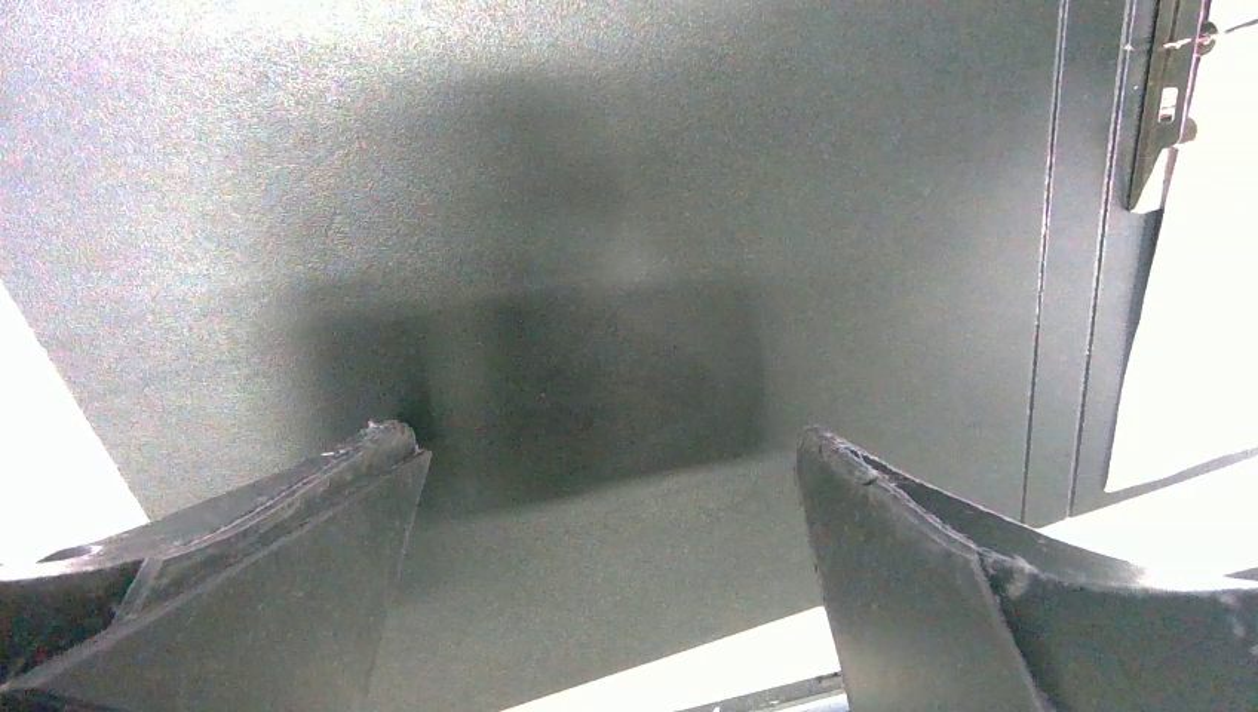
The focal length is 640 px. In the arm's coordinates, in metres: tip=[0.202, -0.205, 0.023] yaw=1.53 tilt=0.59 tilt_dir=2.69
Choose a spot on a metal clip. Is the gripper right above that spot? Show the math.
Metal clip: pixel (1186, 36)
Going straight down, the gripper lands at: (592, 414)
Error right in the picture: about 0.149 m
Error up in the picture: about 0.090 m
Picture right, in the arm's axes = (cos(yaw), sin(yaw)) = (cos(1.53), sin(1.53)) = (0.041, 0.999)
Picture up, in the arm's axes = (-sin(yaw), cos(yaw)) = (-0.999, 0.041)
Move = error right * picture right + error up * picture up = 0.149 * (0.041, 0.999) + 0.090 * (-0.999, 0.041) = (-0.084, 0.153) m
New position = tip + move = (0.202, -0.205) + (-0.084, 0.153) = (0.118, -0.052) m
Length of the move = sqrt((-0.084)^2 + 0.153^2) = 0.175 m
Lined up (within 0.02 m)? 0.175 >= 0.02, so no
